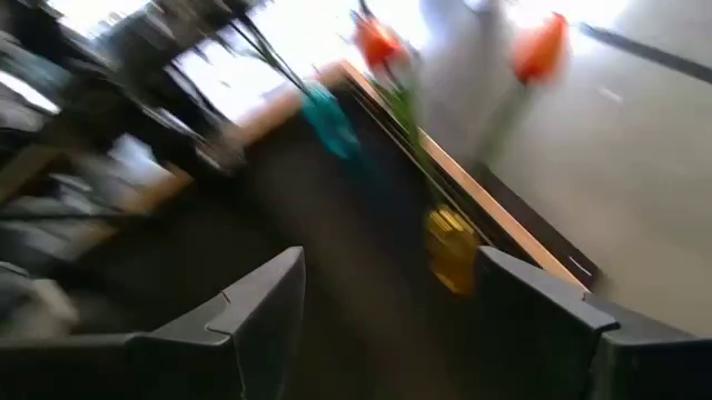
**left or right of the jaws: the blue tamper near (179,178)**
Blue tamper not visible

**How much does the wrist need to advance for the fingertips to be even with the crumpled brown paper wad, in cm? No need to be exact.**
Not in frame

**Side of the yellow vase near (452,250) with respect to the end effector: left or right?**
right

